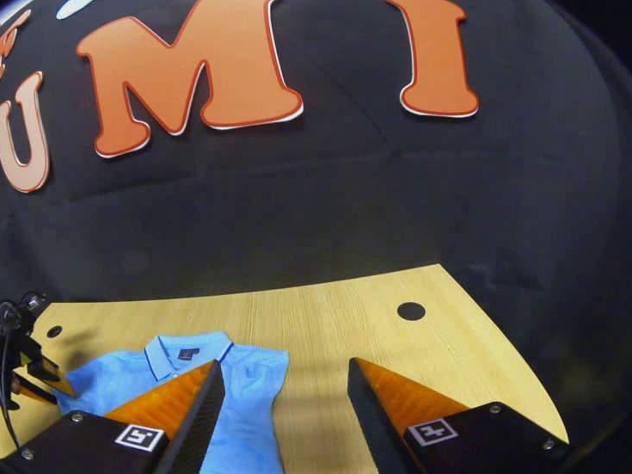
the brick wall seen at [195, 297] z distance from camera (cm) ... not in frame
